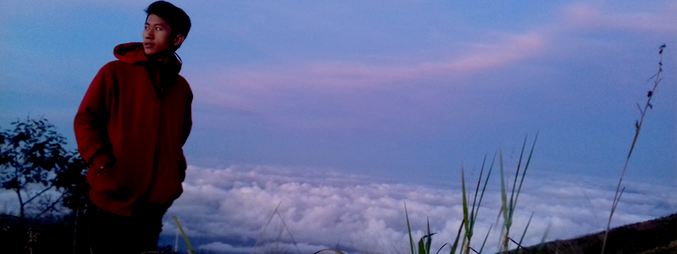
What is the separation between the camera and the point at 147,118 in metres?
2.92

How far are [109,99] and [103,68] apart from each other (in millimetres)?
178

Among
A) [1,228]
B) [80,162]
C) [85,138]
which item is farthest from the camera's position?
[80,162]

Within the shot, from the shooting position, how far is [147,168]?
9.49 feet

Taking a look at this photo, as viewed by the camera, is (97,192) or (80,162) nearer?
(97,192)

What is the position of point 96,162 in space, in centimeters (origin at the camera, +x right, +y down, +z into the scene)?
(-118, 18, 274)

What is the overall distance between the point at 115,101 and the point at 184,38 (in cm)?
48

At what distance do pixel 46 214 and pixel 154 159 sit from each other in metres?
3.67

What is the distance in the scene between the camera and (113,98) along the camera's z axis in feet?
9.38

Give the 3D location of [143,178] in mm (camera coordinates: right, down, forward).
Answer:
(-1008, 264, 2898)

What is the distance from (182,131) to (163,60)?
0.42 m

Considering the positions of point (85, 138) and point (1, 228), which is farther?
point (1, 228)

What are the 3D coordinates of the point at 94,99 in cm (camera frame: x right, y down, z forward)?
(-122, -14, 281)

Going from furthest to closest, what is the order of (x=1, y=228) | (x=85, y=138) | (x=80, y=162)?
(x=80, y=162), (x=1, y=228), (x=85, y=138)

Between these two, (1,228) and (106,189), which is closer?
(106,189)

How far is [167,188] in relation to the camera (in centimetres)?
297

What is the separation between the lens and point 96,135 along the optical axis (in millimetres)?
2764

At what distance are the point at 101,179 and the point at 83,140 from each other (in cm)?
21

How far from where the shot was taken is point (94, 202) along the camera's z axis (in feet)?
9.58

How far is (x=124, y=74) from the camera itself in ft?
9.57

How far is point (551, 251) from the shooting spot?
1.83 meters

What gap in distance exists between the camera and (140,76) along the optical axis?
9.66 ft

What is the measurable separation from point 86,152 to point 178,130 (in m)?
0.51
